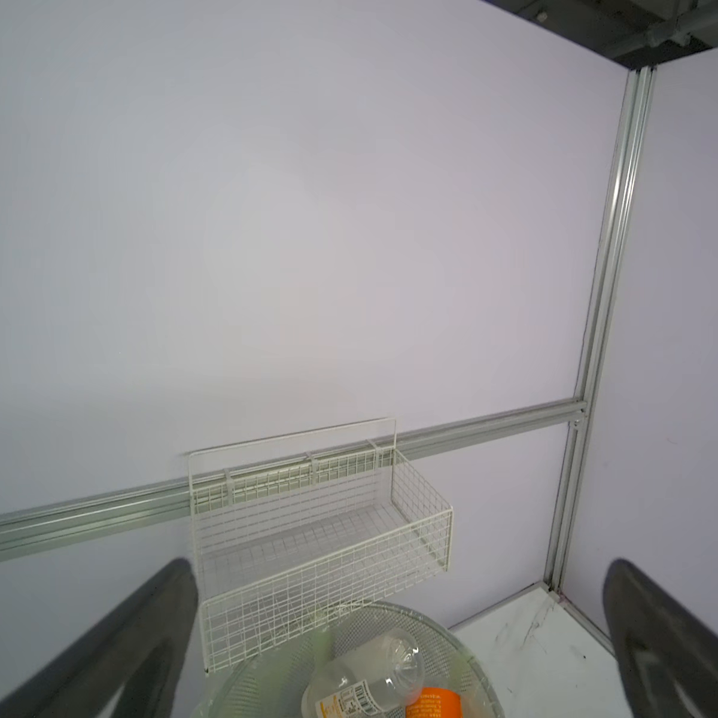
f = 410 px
What's the offset between my fingertips and the bottle at 372,681, per axis of my own frame (inches)? Digits only. Use signs: + is right and down and forward.

[-1.1, 13.7, 6.0]

